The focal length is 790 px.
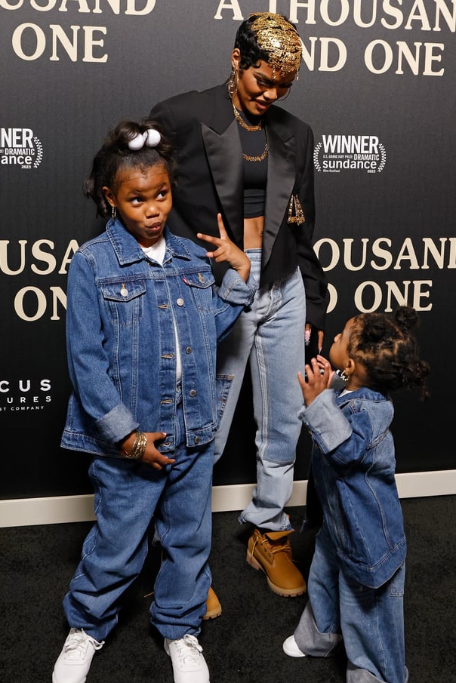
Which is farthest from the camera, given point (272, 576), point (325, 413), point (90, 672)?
point (272, 576)

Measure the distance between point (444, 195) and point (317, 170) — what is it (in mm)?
503

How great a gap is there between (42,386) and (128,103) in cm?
100

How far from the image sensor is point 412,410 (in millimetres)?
3064

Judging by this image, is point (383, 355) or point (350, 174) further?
point (350, 174)

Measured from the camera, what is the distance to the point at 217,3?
2586 mm

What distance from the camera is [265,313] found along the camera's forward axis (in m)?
2.31

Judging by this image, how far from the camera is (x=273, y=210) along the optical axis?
219 centimetres

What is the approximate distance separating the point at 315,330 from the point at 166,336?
2.63 ft

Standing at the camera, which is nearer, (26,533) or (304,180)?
(304,180)

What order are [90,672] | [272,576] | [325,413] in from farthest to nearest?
[272,576]
[90,672]
[325,413]

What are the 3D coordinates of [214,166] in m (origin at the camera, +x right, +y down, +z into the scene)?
(-0.03, -0.46, 2.10)

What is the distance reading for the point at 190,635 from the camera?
6.77 ft

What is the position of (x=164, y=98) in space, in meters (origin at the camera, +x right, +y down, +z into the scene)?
(-0.21, -0.80, 2.61)

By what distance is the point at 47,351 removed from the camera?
2719 millimetres

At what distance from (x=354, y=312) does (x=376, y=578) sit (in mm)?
1327

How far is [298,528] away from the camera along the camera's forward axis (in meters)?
2.84

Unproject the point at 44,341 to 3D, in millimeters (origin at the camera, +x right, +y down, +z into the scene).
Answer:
(-631, 0, 2712)

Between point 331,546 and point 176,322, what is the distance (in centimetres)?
67

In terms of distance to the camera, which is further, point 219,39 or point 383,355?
point 219,39

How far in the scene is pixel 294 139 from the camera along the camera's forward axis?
225 cm

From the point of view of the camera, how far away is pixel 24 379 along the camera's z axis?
2727 mm

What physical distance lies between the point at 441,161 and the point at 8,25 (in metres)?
1.55
